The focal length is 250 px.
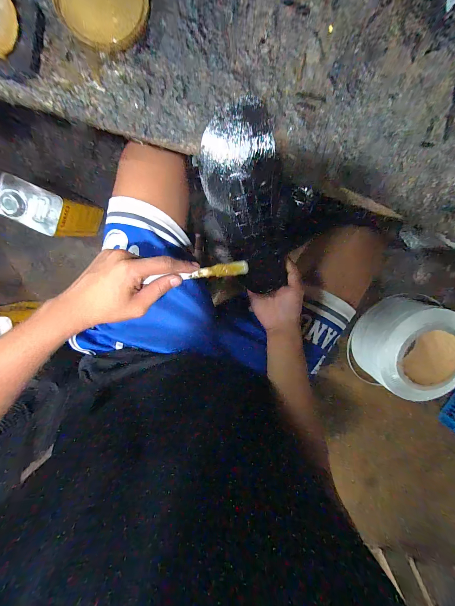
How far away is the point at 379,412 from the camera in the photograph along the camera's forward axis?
3.632ft

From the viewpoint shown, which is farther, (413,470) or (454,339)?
(413,470)

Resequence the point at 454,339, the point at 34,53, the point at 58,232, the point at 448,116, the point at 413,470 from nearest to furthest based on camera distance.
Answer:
1. the point at 34,53
2. the point at 448,116
3. the point at 58,232
4. the point at 454,339
5. the point at 413,470

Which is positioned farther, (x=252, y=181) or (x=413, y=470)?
(x=413, y=470)

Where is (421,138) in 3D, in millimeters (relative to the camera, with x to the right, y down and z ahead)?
(235, -200, 302)

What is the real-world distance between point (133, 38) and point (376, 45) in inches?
10.66

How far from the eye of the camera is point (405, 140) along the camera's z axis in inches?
11.94

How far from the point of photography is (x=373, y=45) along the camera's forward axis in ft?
0.918

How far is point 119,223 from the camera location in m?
0.400

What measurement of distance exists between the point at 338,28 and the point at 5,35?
1.145 feet

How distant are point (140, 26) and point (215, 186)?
17.6 cm

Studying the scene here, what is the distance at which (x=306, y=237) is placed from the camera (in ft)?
1.195

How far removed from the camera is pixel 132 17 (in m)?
0.268

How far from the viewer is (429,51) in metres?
0.282

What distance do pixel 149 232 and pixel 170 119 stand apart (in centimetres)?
15.8

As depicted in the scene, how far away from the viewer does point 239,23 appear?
0.278m

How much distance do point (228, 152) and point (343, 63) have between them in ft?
0.527

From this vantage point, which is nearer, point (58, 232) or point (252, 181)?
point (252, 181)

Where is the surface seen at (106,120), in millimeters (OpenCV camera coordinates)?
(-144, -217, 297)

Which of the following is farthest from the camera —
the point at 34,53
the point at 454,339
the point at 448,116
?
the point at 454,339

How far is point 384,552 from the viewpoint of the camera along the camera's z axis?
3.484 feet

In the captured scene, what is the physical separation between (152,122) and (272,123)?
5.71 inches

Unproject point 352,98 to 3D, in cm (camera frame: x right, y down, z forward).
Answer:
(14.7, -24.0, 29.2)
